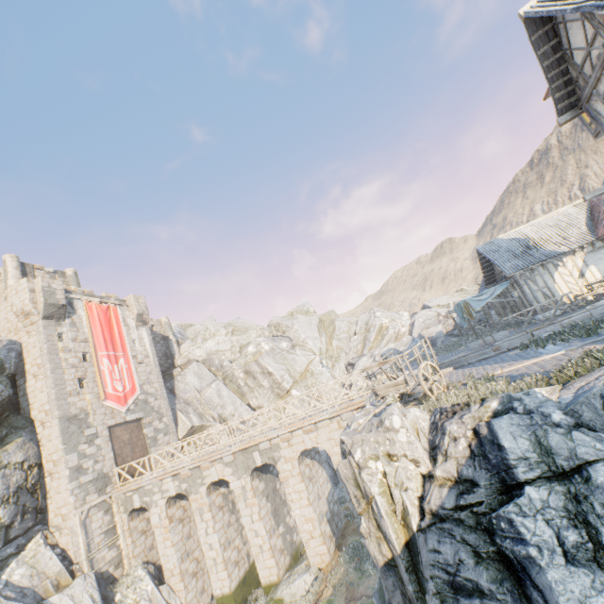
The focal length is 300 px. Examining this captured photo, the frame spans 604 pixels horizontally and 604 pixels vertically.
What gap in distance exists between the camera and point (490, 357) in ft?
42.8

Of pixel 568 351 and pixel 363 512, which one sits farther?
pixel 568 351

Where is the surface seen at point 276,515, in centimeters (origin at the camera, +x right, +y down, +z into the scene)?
(-151, 1244, 1758)

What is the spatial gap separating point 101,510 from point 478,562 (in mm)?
21964

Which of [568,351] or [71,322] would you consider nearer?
[568,351]

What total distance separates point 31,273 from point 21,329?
328 inches

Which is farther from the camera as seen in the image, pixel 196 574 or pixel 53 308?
pixel 53 308

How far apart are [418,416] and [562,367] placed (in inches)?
132

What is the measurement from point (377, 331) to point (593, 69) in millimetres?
28897

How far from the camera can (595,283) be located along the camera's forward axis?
17406mm

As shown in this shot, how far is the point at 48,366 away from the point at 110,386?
4169 millimetres

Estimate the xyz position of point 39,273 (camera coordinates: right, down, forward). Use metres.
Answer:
(-23.08, -2.53, 26.52)

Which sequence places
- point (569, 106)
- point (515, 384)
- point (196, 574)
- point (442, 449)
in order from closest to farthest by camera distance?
point (442, 449), point (515, 384), point (569, 106), point (196, 574)

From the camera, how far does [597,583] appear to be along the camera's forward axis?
354 centimetres

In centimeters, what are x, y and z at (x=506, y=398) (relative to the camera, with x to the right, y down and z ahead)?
(363, 172, 536)

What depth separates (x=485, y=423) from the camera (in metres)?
5.19

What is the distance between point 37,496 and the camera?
17.1 metres

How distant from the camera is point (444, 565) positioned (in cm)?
479

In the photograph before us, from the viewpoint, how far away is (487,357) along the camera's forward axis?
13.1m

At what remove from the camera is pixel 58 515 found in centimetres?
1727

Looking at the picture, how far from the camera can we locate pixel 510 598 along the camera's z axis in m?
4.05

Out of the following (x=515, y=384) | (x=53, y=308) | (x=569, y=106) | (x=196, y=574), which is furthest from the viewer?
(x=53, y=308)

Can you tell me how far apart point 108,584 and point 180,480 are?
6382 mm
